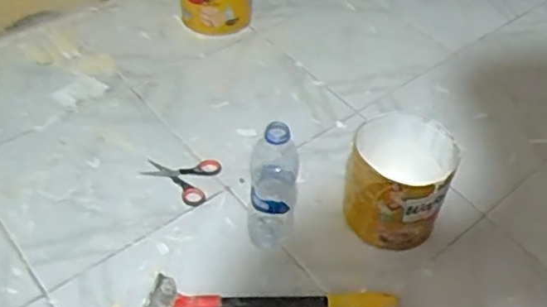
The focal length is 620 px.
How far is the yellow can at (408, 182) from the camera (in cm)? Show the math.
Edges: (400, 112), (400, 251)
Real size across the line of sight: about 21.3 cm
Size in the image = 251 - 112 = 139 px
Depth = focal length * real size / size in the image = 620 * 21.3 / 139 = 95.0 cm
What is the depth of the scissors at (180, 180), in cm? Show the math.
Edges: (142, 171), (221, 171)
Real size across the line of sight: about 13.0 cm
Size in the image = 221 - 142 = 79 px
Depth = focal length * real size / size in the image = 620 * 13.0 / 79 = 102.0 cm
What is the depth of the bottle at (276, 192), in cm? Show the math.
Edges: (274, 121), (272, 246)
Real size across the line of sight: about 17.7 cm
Size in the image = sqrt((274 - 272)^2 + (246 - 121)^2) = 125 px
Depth = focal length * real size / size in the image = 620 * 17.7 / 125 = 87.8 cm
